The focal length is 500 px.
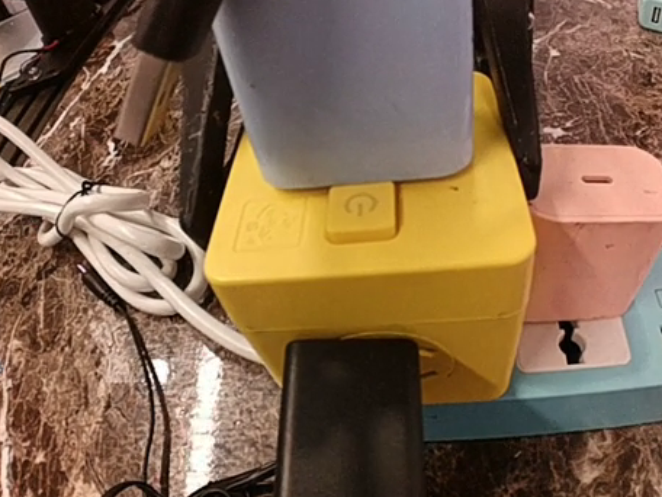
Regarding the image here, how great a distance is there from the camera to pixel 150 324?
198 millimetres

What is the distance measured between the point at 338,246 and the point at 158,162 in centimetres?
21.1

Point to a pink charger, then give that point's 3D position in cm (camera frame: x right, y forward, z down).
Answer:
(604,236), at (6.3, 10.3, -0.3)

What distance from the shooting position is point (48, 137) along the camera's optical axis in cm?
31.9

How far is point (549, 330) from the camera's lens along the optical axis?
0.130m

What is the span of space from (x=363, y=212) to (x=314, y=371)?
1.16 inches

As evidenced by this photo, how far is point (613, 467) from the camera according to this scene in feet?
0.422

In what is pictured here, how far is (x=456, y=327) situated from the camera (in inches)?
3.52

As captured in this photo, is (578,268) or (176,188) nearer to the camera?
(578,268)

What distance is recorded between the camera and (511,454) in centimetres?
14.0

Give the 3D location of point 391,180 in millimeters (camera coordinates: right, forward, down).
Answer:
(11, 90, -12)

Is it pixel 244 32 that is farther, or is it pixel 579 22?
pixel 579 22

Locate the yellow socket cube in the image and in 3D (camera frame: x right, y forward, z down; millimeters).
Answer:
[379,263], at (8, 81, 2)

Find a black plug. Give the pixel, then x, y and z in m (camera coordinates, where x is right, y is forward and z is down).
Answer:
[350, 483], at (0.003, 0.073, 0.037)

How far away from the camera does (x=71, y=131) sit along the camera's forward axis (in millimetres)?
313

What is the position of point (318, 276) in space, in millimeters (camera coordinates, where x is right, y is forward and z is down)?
(-2, 82, 5)

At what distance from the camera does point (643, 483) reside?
123 mm

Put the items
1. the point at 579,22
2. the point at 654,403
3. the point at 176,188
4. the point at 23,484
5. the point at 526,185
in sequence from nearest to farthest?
the point at 526,185, the point at 654,403, the point at 23,484, the point at 176,188, the point at 579,22

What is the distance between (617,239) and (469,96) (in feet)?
0.177

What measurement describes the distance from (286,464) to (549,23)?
0.319 meters
